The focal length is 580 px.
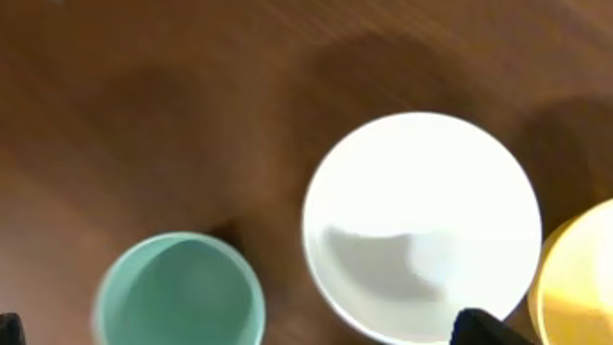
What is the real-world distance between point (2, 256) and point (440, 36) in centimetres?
30.4

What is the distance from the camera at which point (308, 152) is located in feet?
1.163

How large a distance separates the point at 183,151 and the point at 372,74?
4.92 inches

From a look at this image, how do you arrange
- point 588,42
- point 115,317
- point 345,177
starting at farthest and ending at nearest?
point 588,42 > point 345,177 > point 115,317

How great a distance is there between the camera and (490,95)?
35.7 centimetres

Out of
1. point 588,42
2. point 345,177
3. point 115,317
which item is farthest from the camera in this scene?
point 588,42

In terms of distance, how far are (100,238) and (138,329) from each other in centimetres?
7.5

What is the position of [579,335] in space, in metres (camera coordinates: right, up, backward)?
(0.155, -0.092, -0.353)

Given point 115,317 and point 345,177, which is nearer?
point 115,317

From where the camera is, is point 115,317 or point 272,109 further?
point 272,109

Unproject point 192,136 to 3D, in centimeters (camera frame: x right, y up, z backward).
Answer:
(-7.1, 2.2, -35.4)

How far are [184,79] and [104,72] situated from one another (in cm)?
5.2

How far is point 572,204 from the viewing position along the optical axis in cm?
35.6

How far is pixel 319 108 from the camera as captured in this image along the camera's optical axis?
356mm

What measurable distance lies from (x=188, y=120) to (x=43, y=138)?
9.4cm

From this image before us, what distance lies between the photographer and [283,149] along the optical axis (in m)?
0.354

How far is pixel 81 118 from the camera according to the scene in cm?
35.4

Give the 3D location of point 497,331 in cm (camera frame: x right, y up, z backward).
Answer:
(2.7, -2.3, -8.7)

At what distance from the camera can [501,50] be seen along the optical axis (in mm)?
360

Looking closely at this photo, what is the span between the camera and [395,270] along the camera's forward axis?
1.154 feet

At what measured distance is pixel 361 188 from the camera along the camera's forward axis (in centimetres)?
35.2

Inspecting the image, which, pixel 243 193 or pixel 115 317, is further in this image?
pixel 243 193

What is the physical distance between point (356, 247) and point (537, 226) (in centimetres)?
9.9
